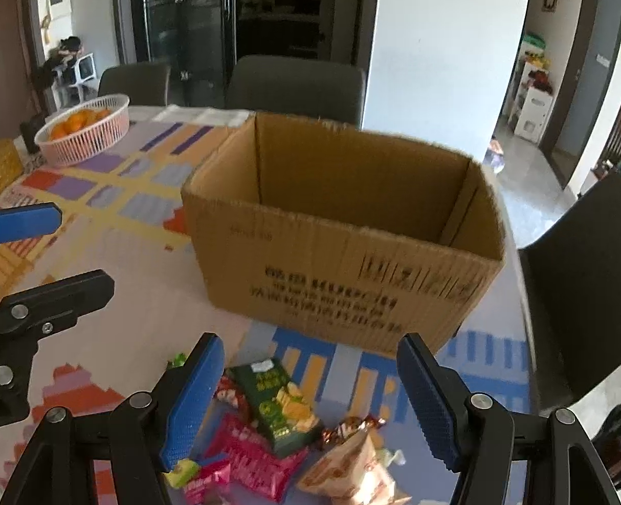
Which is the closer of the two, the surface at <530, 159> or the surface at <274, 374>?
surface at <274, 374>
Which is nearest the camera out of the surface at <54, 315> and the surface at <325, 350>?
surface at <54, 315>
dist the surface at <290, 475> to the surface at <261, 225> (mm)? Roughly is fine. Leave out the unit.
192
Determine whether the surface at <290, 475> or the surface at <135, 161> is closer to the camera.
surface at <290, 475>
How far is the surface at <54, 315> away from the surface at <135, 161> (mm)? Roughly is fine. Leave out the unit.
533
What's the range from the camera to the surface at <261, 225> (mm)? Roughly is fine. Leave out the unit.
206
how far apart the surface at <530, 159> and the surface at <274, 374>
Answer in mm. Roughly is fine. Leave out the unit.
3177
